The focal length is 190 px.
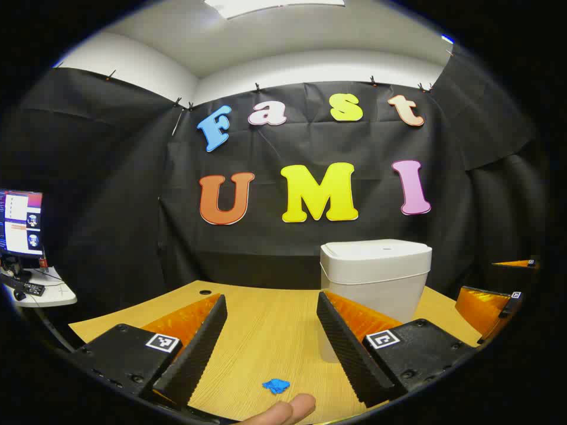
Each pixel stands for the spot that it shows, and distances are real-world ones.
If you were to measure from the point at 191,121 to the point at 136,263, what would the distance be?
0.960m

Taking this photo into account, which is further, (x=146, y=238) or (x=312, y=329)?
(x=146, y=238)

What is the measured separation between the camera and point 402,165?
664mm

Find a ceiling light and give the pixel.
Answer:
(273, 1)

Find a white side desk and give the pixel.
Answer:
(52, 296)

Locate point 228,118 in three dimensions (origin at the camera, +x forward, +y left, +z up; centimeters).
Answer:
(86.4, 28.7, 57.6)

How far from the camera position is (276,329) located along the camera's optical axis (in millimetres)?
420

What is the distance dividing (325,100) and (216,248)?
95.5cm

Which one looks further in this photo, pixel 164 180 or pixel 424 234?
pixel 164 180

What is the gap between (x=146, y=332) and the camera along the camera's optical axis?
5.6 centimetres

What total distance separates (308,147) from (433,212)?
2.091ft

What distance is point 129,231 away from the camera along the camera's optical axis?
685 millimetres

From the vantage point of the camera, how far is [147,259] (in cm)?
76.4

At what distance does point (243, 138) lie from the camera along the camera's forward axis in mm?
846

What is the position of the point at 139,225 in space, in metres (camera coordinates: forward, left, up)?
(0.741, 0.720, -0.066)

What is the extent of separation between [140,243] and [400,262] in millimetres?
1029

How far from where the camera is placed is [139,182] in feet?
2.436

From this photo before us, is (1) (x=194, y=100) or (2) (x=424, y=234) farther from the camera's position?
(1) (x=194, y=100)

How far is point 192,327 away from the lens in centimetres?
7.9
